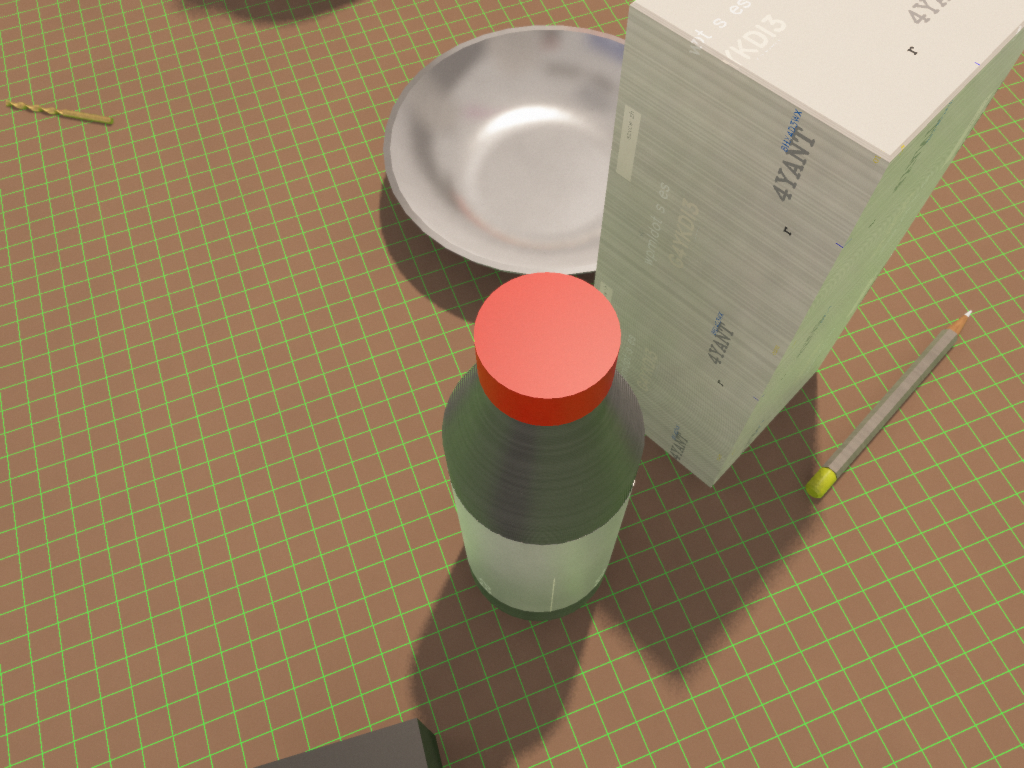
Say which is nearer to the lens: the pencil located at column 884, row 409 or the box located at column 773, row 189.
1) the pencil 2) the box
2)
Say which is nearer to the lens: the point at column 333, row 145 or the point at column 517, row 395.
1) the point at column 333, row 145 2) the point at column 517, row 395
2)
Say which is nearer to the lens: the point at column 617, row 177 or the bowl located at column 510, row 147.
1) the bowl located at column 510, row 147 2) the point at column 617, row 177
2)
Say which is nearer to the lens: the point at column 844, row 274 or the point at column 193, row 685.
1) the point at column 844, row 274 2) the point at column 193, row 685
1)
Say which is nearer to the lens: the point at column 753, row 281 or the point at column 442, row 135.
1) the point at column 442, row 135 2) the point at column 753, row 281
2)
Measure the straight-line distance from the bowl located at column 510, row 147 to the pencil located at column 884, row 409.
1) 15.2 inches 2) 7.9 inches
2)
